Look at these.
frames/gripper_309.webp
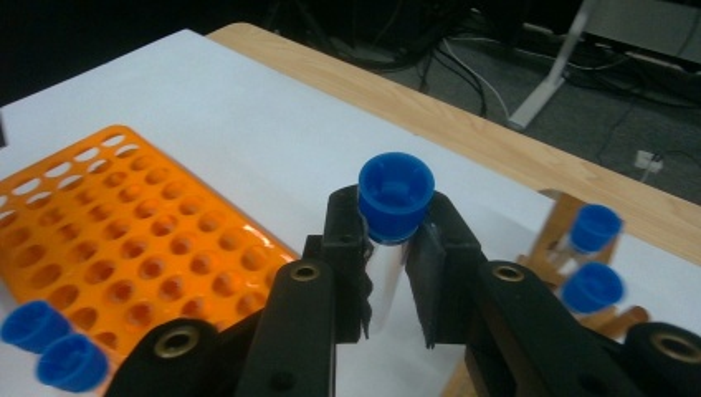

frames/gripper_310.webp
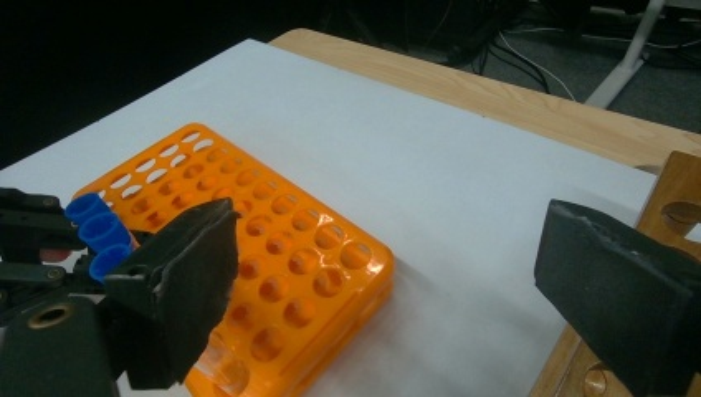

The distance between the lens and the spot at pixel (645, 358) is 0.06 meters.
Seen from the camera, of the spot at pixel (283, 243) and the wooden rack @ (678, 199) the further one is the spot at pixel (283, 243).
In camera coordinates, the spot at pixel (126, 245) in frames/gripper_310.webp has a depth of 0.15 meters.
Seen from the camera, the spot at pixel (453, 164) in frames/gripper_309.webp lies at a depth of 0.35 meters.
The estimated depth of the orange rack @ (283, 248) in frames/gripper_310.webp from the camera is 0.23 meters.
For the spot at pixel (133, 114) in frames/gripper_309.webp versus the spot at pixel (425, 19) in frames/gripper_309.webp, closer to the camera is the spot at pixel (133, 114) in frames/gripper_309.webp.
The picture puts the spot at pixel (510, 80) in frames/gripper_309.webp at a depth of 1.58 meters.
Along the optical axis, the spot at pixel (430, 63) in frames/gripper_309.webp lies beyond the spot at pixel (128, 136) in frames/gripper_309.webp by 1.37 meters.
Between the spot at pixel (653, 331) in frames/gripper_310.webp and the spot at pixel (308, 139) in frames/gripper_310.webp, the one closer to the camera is the spot at pixel (653, 331) in frames/gripper_310.webp.
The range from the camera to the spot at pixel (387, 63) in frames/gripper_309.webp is 1.62 meters.
